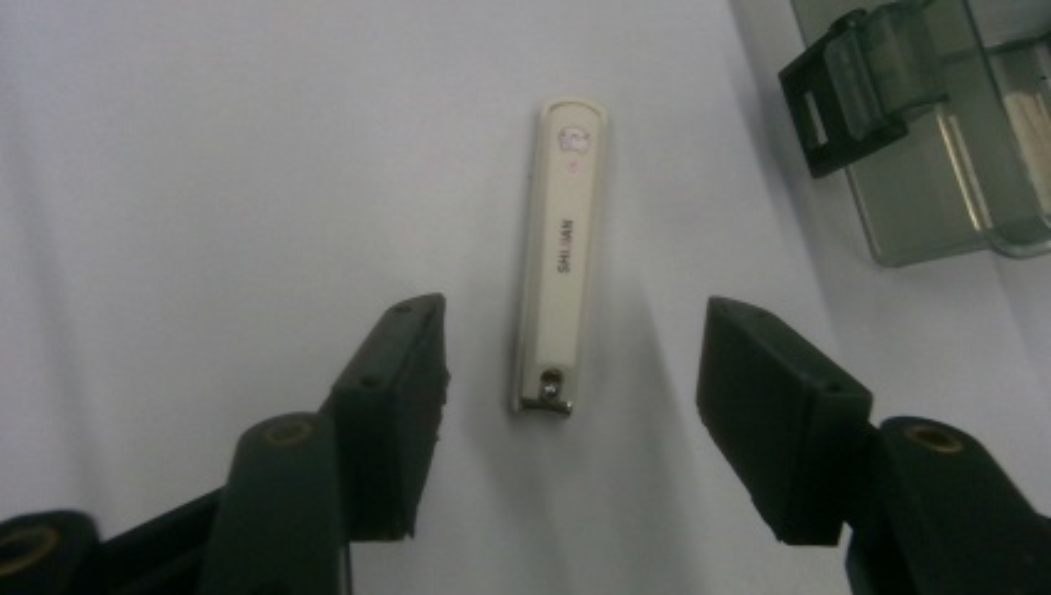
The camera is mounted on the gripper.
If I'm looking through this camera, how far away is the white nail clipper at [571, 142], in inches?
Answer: 4.9
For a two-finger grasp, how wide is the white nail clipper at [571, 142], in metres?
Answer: 0.013
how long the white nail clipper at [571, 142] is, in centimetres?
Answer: 7.1
